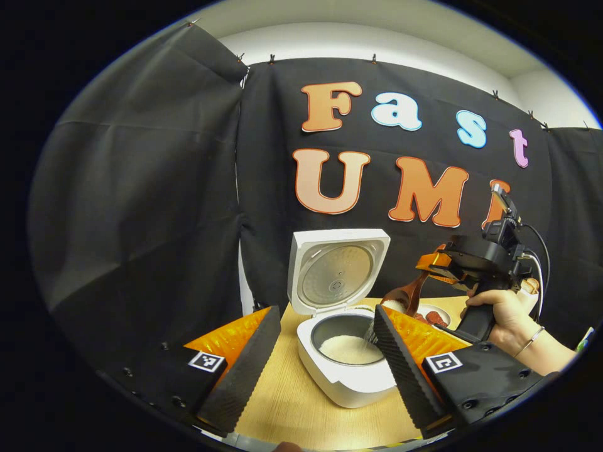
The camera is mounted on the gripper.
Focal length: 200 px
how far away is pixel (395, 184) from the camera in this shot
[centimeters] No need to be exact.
77 centimeters
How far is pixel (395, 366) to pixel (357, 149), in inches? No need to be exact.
34 inches
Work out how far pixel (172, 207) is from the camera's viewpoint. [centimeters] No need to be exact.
57 centimeters
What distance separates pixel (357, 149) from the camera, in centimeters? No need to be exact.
78 centimeters
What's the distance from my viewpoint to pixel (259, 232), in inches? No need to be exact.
39 inches
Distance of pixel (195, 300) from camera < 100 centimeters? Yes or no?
yes
